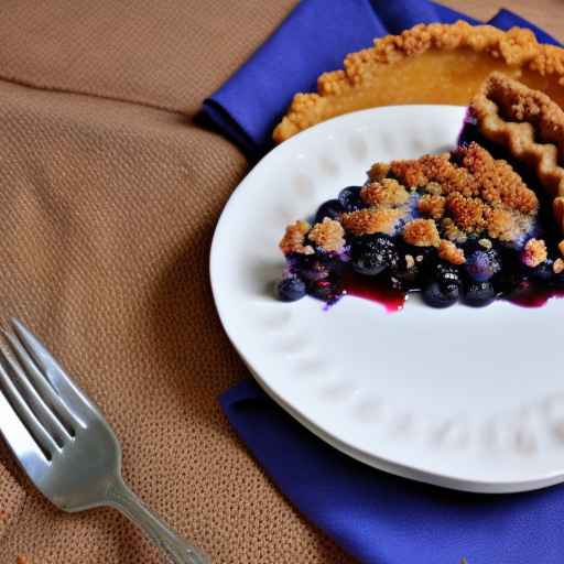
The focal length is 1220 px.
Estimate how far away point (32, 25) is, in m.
0.53
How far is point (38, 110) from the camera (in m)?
0.47
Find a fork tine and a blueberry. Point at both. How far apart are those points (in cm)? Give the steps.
Fork tine: pixel (53, 371), depth ≈ 39.9 cm
Blueberry: pixel (373, 253), depth ≈ 40.2 cm
Offset in the image plane ≈ 11.2 cm
Depth offset = 40.2 − 39.9 = 0.3 cm
Total distance = √(offset in the image plane² + depth offset²) = √(11.2² + 0.3²) = 11.2 cm
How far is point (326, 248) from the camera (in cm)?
40.9
